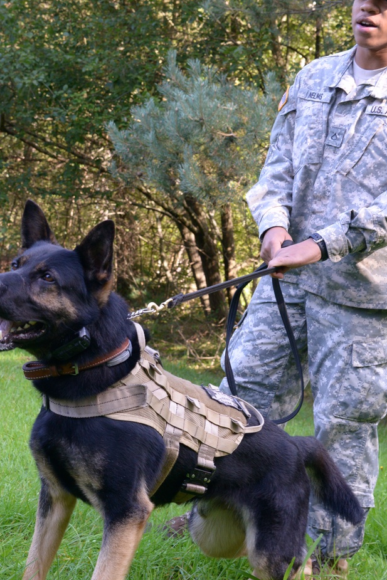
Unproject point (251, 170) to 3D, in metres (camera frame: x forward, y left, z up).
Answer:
(7.90, -0.65, 1.34)

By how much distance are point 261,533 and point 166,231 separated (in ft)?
44.2

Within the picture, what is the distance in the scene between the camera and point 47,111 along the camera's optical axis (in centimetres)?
1301

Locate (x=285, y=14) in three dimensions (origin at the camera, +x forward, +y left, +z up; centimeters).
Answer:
(883, -116, 348)

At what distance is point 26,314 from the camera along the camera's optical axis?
2.50 metres

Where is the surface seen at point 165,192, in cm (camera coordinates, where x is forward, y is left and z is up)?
(901, 35, 125)

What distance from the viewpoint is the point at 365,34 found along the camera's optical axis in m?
3.18

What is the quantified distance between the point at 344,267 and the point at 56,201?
12.1m

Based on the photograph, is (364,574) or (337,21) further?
(337,21)

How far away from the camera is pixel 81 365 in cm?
261

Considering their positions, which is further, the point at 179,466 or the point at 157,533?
the point at 157,533

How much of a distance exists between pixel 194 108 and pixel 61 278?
5.43 metres

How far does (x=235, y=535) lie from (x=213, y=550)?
0.17m

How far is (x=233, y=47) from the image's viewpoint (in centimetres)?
1100

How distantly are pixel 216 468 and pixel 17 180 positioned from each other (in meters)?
11.6

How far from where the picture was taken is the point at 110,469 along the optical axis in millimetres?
2505

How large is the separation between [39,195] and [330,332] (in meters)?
11.3

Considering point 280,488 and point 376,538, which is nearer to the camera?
point 280,488

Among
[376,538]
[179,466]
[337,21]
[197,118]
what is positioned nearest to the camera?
[179,466]

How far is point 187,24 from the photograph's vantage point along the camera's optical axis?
1173 cm

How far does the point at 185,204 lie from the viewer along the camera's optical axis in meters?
11.0

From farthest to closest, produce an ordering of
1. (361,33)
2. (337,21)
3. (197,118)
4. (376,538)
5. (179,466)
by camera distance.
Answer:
(337,21) > (197,118) > (376,538) > (361,33) > (179,466)

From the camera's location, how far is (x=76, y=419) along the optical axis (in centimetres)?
256
